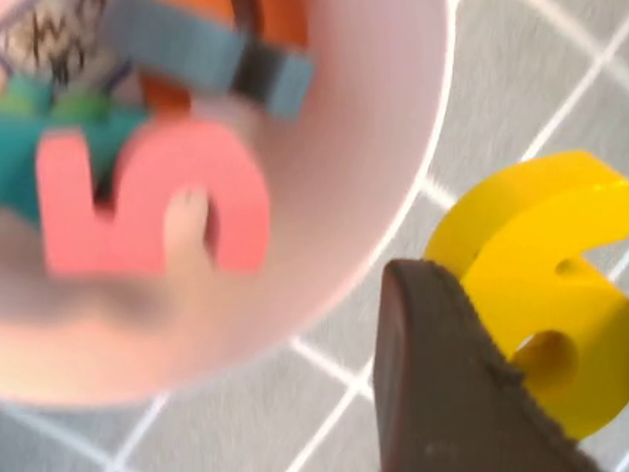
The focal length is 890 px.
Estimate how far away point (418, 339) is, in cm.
9.0
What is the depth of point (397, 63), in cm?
16.6
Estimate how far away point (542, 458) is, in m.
0.067
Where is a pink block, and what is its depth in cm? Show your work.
Location: (170, 157)
Edge pixels: (152, 122), (154, 272)
Span in pixels = sqrt((154 - 152)^2 + (272 - 122)^2) = 150 px
Actual span ≈ 2.5 cm
Distance = focal length * actual span / span in pixels = 890 * 2.5 / 150 = 14.8 cm
